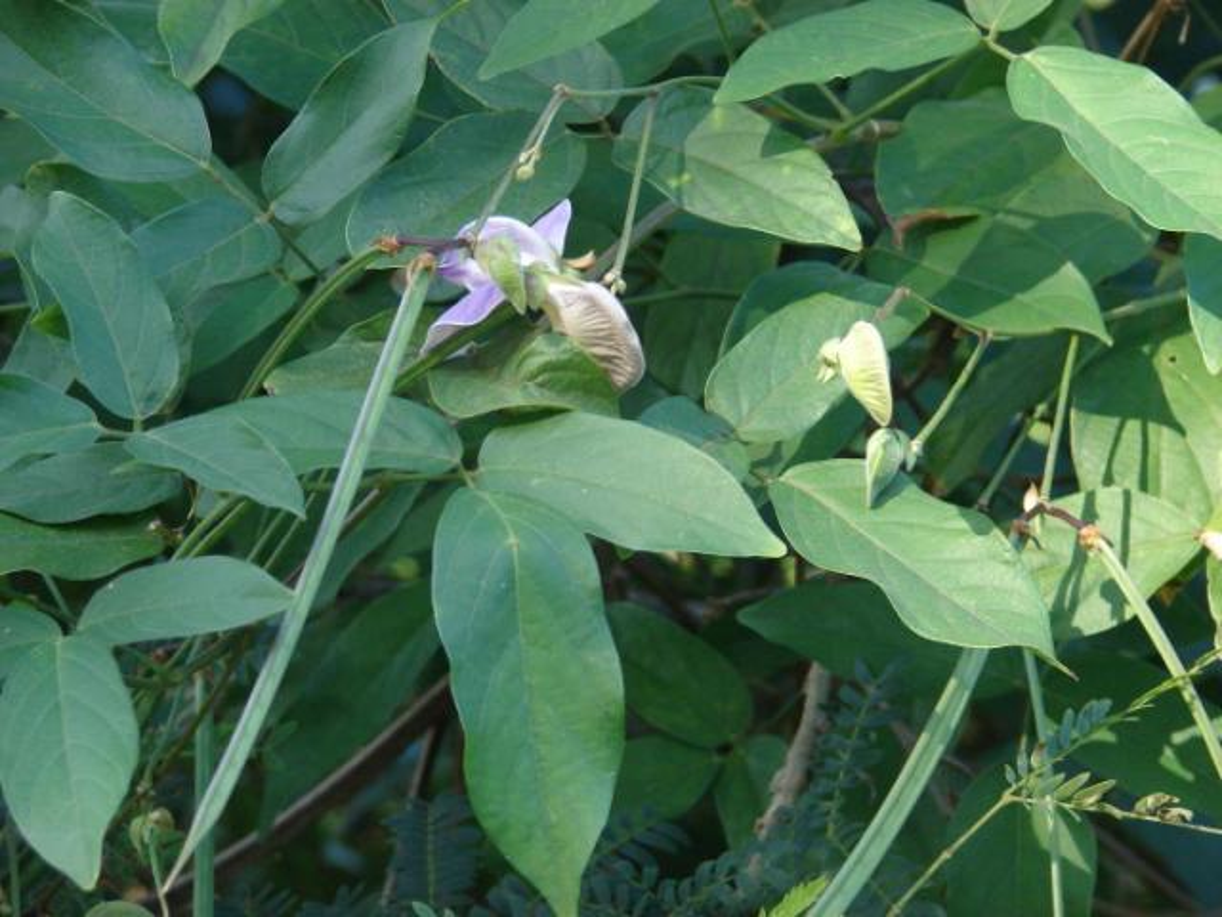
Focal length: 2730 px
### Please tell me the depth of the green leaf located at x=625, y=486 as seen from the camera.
49 centimeters

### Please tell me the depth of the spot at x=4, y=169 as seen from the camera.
61 centimeters

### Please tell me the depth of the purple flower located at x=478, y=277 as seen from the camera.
52 centimeters

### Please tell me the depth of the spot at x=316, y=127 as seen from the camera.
55 centimeters

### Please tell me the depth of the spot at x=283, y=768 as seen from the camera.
64 centimeters

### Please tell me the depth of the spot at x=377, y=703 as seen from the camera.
66 centimeters

